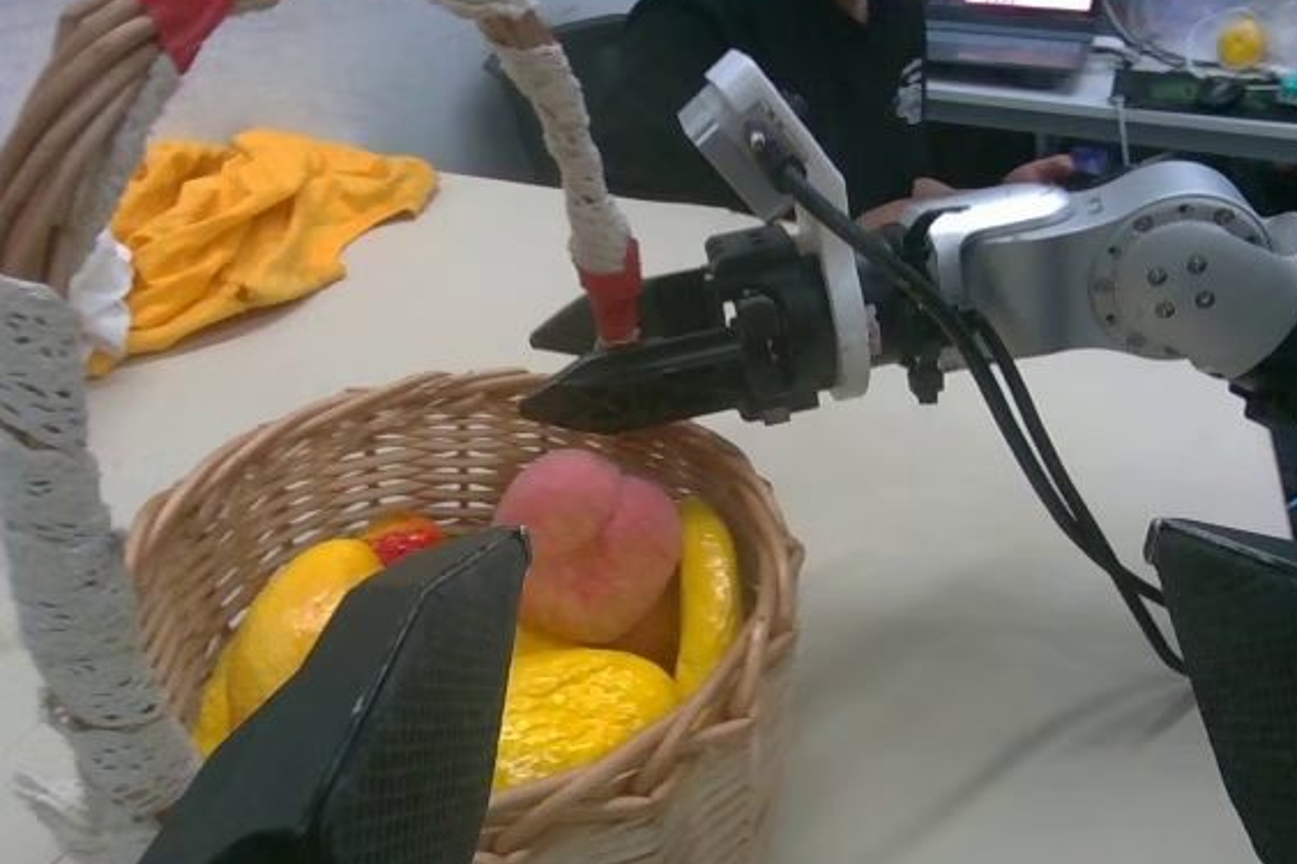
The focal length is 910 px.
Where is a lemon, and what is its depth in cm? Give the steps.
Position in the image: (708, 554)
Edges: (682, 598), (740, 600)
Size in pixels = √((740 - 682)² + (600 - 598)²) = 58 px
Actual size ≈ 1.9 cm
Distance from the camera = focal length · actual size / size in pixels = 910 · 1.9 / 58 = 29.8 cm
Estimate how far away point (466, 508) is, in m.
0.343
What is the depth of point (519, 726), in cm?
25.2
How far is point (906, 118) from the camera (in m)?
0.940
